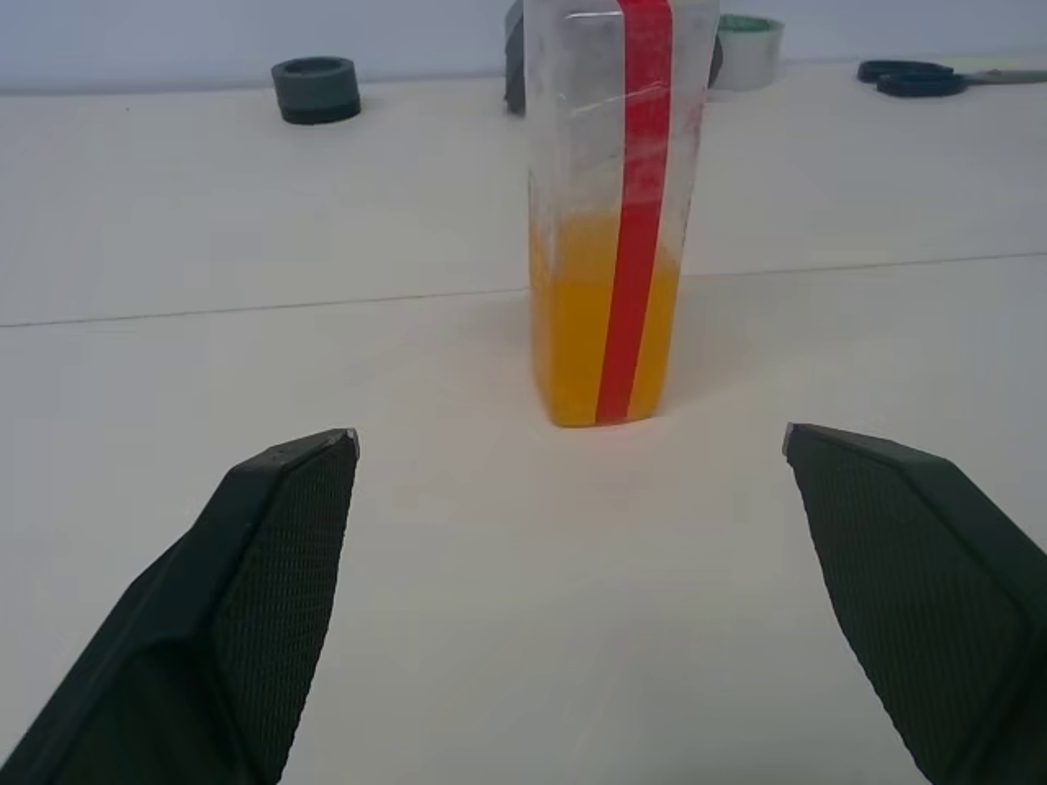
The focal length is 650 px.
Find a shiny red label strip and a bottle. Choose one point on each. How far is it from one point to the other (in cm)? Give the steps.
Shiny red label strip: at (648, 138), depth ≈ 16.3 cm
Bottle: at (615, 66), depth ≈ 15.2 cm
Offset in the image plane ≈ 1.6 cm
Depth offset = 16.3 − 15.2 = 1.1 cm
Total distance = √(offset in the image plane² + depth offset²) = √(1.6² + 1.1²) = 1.9 cm
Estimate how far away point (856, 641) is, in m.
0.082
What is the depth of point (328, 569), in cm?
8.5
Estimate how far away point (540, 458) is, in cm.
21.0
